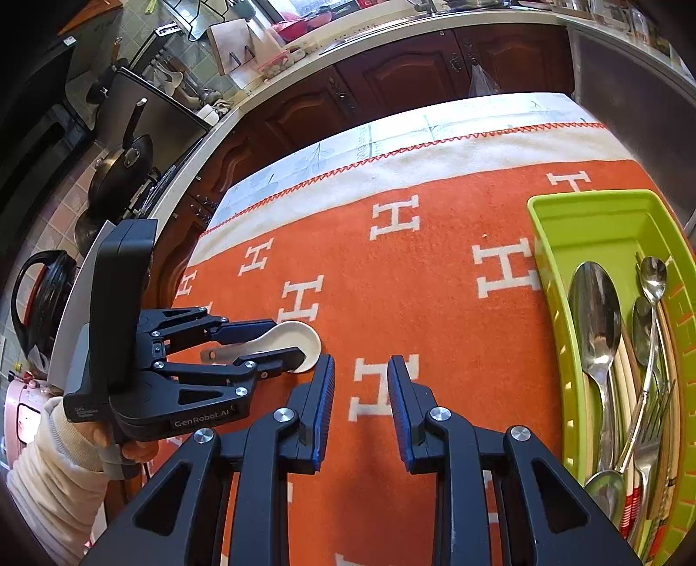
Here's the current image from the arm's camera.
Which of these two is further from the camera: the surface at (x=176, y=394), the surface at (x=187, y=352)?

The surface at (x=187, y=352).

What's the distance between the surface at (x=187, y=352) and the surface at (x=554, y=163)?

About 462 millimeters.

distance from camera to the surface at (x=354, y=304)?

About 208 millimeters.

